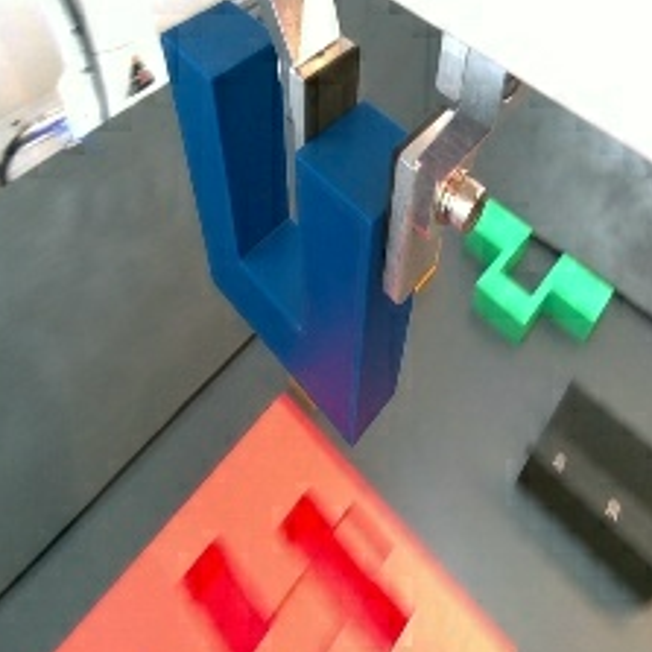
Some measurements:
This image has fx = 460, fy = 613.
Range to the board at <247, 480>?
14.5in
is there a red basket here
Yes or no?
No
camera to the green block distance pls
19.3in
